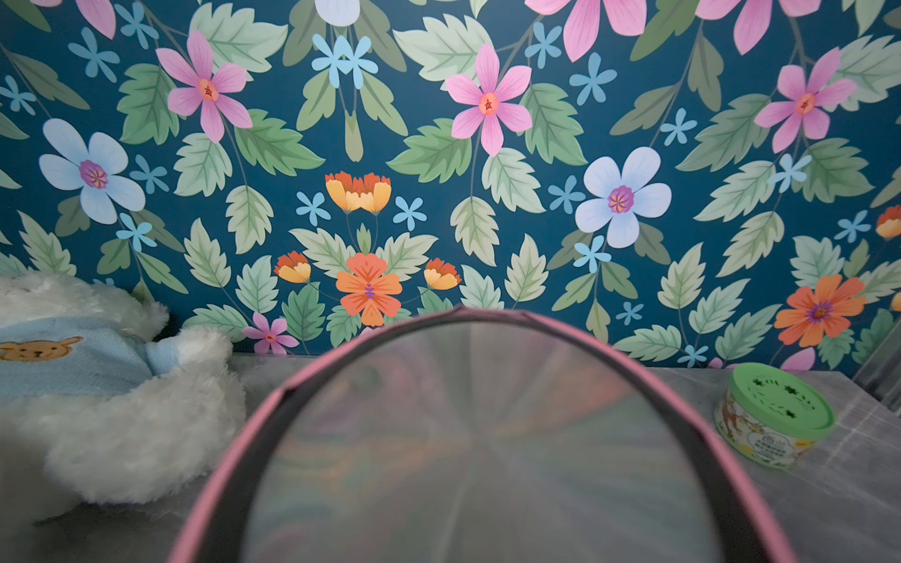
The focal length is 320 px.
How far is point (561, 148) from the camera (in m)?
0.273
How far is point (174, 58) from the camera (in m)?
0.250
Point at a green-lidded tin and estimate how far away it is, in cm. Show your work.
Position in the image: (774, 417)
Edges: (753, 459), (794, 376)
Span in pixels = √((794 − 753)² + (459 − 376)²) = 93 px
Actual span ≈ 7.9 cm
Distance = focal length × actual span / span in pixels = 320 × 7.9 / 93 = 27.2 cm
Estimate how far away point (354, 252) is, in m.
0.323
